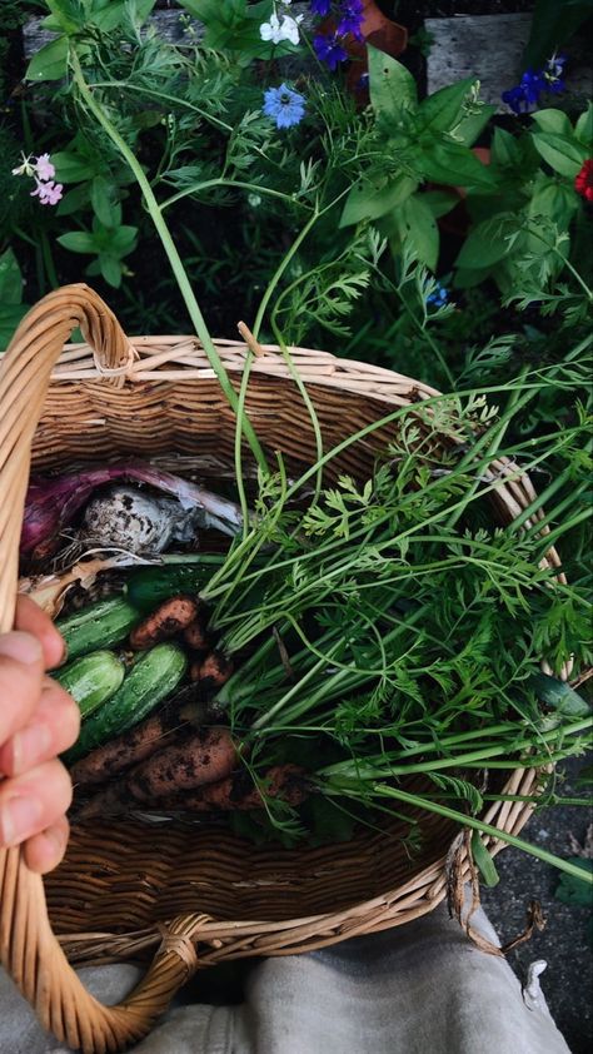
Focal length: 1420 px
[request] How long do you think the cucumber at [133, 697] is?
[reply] 4.4in
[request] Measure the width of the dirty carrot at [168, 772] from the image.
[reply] 1.2in
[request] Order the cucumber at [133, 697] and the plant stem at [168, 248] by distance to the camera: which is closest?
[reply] the plant stem
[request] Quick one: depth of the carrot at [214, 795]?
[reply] 38.8in
